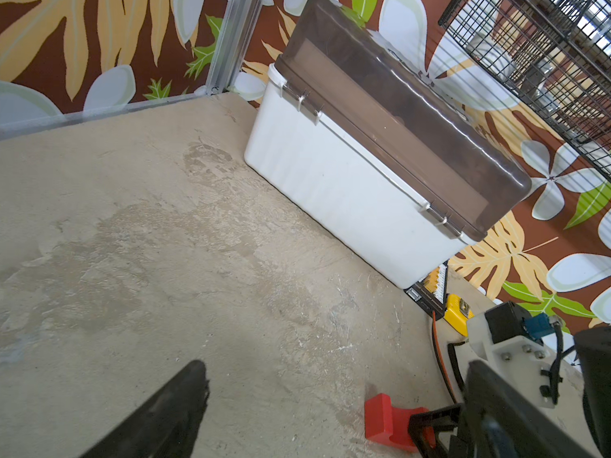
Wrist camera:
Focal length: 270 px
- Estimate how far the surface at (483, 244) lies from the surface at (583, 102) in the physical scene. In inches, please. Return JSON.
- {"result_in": 10.7}
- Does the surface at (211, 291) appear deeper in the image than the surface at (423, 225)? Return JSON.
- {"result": false}
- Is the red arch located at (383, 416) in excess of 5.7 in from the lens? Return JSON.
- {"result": true}
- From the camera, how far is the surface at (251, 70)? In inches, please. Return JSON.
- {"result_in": 21.6}
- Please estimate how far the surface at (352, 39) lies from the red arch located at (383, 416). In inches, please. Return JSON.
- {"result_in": 13.8}
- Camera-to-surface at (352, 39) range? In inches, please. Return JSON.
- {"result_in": 11.1}
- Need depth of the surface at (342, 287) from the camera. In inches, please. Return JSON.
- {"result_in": 14.0}
